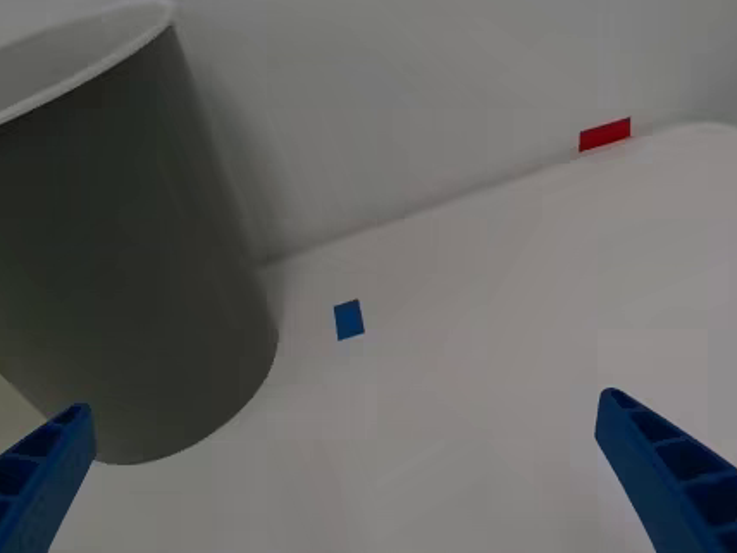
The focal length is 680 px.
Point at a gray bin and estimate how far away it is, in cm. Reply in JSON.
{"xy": [90, 255], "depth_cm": 33.0}
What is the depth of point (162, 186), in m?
0.345
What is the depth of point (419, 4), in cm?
47.3
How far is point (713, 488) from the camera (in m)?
0.112
